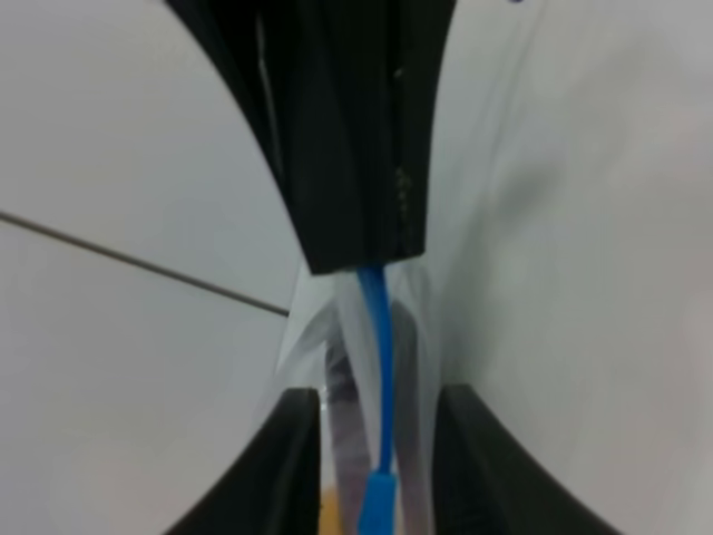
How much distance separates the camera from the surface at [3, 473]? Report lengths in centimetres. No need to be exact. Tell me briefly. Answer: The z-distance from the camera to the surface at [3, 473] is 39cm.
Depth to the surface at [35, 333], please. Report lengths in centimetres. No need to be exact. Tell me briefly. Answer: The camera sees the surface at [35, 333] at a depth of 41cm.
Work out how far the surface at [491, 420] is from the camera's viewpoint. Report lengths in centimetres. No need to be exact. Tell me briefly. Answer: In camera coordinates, the surface at [491, 420] has a depth of 11cm.
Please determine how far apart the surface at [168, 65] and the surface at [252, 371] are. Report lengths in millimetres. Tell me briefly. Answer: The real-world distance between the surface at [168, 65] and the surface at [252, 371] is approximately 220mm.
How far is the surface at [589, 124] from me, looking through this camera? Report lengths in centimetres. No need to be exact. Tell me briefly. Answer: Measured from the camera, the surface at [589, 124] is 30cm away.
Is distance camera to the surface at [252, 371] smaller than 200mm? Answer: Nope
